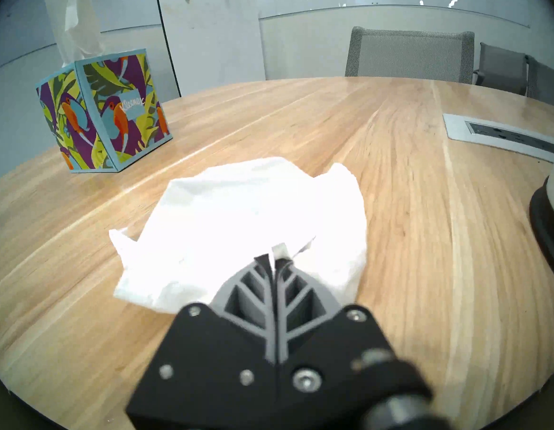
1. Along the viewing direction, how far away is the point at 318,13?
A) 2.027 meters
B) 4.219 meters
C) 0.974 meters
A
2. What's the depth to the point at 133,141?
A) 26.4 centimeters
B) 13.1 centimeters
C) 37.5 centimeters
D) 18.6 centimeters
A
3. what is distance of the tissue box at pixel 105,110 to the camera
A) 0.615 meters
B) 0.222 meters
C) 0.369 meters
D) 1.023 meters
B
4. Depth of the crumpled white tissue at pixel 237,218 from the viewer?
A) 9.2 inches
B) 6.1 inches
B
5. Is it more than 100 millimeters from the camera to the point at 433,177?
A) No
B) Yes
B
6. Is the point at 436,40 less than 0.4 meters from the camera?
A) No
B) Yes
A
